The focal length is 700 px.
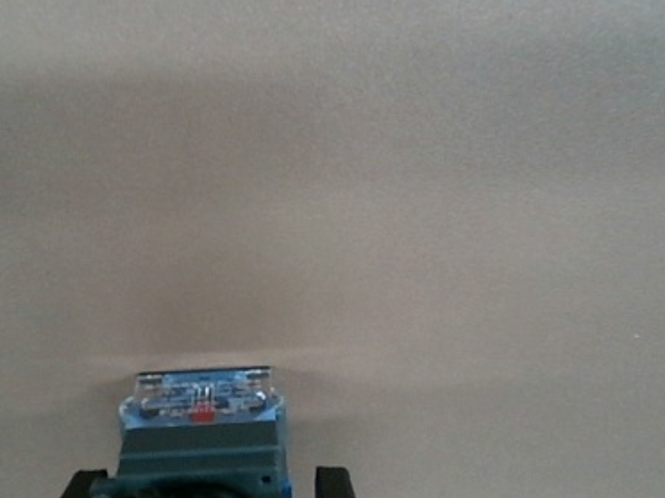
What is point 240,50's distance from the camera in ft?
0.477

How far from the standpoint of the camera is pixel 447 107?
157 millimetres

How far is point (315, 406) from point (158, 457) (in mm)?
51

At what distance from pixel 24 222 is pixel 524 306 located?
0.396 feet

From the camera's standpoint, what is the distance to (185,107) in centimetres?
14.7

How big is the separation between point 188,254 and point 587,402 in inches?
4.36

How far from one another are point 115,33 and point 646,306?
14.3 cm

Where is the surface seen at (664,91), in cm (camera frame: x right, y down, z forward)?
(7.4, -3.5, 16.4)

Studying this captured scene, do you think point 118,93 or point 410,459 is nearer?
point 118,93

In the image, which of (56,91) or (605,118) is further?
(605,118)

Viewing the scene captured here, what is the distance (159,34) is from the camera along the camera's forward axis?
0.141 meters

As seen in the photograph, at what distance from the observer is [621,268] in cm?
17.7

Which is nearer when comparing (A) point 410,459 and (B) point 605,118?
(B) point 605,118

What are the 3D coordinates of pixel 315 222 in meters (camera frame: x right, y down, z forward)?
(-0.004, -0.006, 0.160)

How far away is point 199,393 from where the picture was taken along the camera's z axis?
158 mm

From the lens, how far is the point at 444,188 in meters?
0.163

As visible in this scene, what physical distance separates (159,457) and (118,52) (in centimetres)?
8.4

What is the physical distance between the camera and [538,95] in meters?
0.159

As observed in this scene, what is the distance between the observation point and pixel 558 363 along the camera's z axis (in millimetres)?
183

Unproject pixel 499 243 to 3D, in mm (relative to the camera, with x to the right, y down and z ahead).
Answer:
(39, -1, 170)

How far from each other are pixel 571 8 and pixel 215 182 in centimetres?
8.6

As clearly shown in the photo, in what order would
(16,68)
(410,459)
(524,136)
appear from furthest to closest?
(410,459)
(524,136)
(16,68)

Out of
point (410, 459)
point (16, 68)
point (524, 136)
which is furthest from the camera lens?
point (410, 459)
